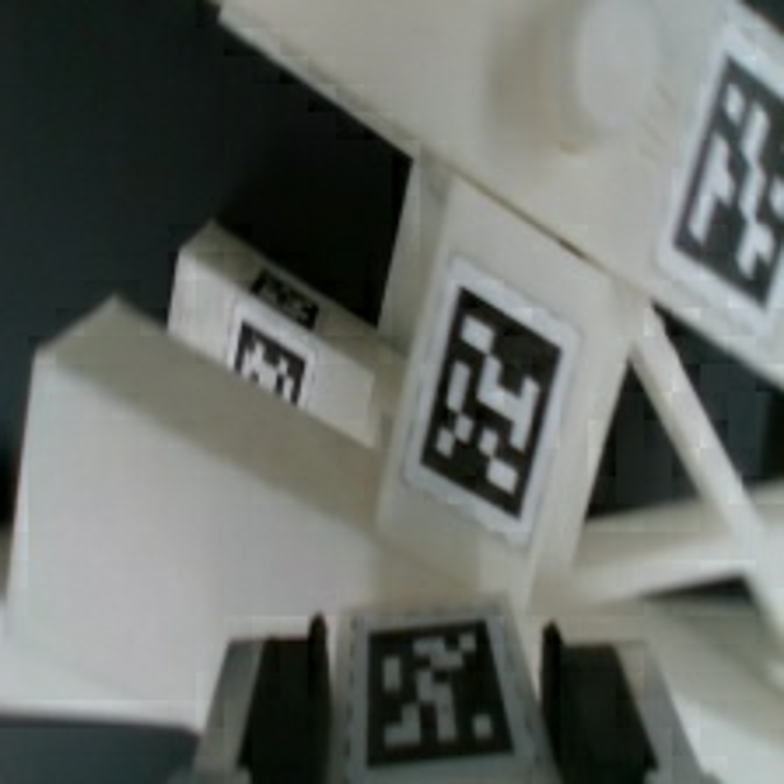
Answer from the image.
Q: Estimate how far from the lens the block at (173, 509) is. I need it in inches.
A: 3.9 in.
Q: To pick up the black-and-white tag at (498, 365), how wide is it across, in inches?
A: 1.0 in.
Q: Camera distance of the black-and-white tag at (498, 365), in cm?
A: 9.6 cm.
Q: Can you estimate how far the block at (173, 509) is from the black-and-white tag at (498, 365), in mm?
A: 60 mm.
